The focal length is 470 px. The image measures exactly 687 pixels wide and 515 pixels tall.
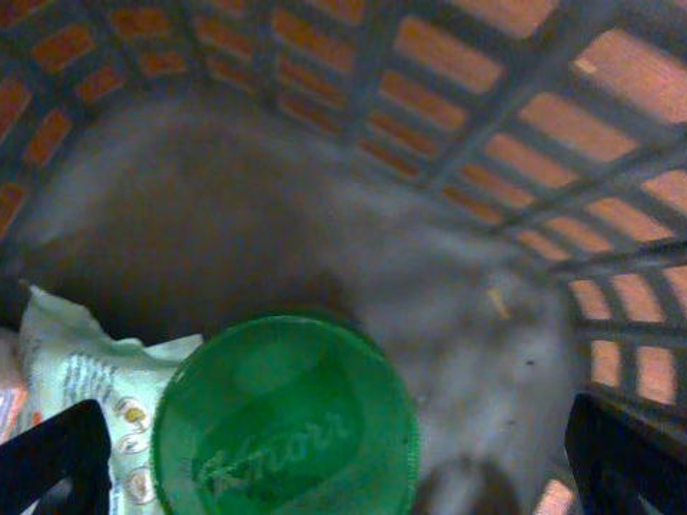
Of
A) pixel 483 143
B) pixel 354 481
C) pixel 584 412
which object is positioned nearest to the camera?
pixel 584 412

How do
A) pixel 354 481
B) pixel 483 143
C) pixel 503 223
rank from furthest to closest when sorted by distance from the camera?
pixel 503 223 → pixel 483 143 → pixel 354 481

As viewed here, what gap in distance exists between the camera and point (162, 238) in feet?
0.639

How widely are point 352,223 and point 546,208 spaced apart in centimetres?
7.7

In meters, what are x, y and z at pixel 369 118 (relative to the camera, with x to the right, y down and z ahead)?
(0.009, -0.047, 0.158)

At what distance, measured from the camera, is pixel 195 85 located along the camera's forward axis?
18.9 cm

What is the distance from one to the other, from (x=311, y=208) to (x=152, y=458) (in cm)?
11.6

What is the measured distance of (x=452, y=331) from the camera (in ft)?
0.654

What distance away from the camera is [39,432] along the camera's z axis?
0.246ft

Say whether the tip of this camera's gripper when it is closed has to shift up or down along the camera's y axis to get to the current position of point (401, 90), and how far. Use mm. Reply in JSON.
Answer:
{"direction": "up", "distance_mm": 83}

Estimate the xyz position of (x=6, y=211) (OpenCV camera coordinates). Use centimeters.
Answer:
(-12.7, -1.7, 17.2)

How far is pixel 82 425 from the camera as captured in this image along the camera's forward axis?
85 mm

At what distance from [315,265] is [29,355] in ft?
0.359

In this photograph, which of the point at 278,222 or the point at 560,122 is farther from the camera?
the point at 278,222

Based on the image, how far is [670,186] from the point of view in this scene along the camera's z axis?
0.116m

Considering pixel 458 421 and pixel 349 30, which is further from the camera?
pixel 458 421

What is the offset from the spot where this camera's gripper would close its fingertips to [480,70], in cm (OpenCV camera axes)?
(3.5, -7.9, 1.7)

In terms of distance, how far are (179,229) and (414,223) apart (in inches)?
3.91

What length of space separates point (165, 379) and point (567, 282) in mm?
157

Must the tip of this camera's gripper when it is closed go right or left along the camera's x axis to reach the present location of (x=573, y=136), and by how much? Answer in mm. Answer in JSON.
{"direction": "right", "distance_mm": 60}

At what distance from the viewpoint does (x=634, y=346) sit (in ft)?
0.553

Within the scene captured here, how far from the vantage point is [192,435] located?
0.113m

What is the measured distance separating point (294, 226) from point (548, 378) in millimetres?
128

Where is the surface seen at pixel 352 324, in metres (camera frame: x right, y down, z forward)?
(0.004, 0.028, 0.197)

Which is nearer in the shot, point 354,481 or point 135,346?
point 354,481

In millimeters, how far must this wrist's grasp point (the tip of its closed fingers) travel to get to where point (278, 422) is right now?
25

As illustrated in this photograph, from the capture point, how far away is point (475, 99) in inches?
4.85
